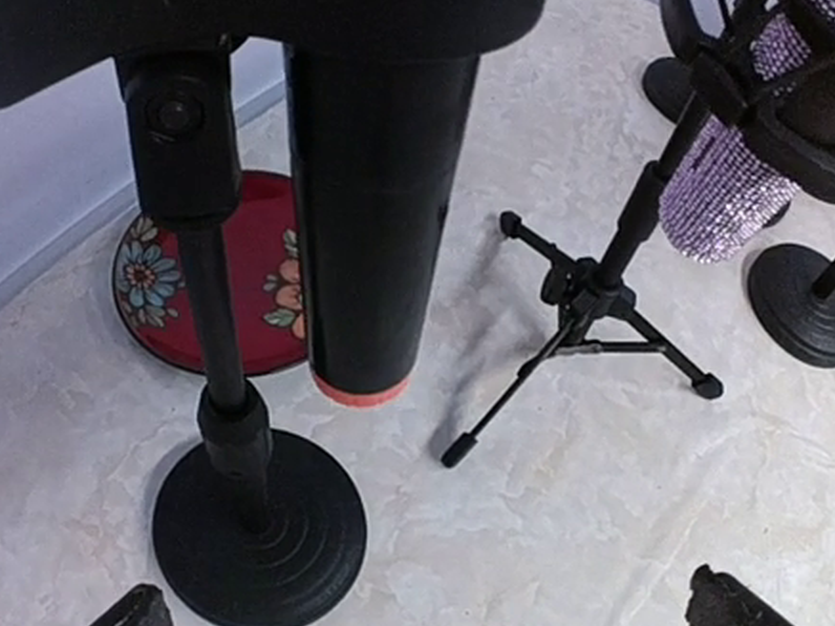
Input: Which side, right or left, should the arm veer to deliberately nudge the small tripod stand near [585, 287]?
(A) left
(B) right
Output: B
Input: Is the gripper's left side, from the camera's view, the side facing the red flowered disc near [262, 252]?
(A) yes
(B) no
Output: A
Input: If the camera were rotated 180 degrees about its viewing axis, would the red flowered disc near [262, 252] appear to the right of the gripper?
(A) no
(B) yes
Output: B
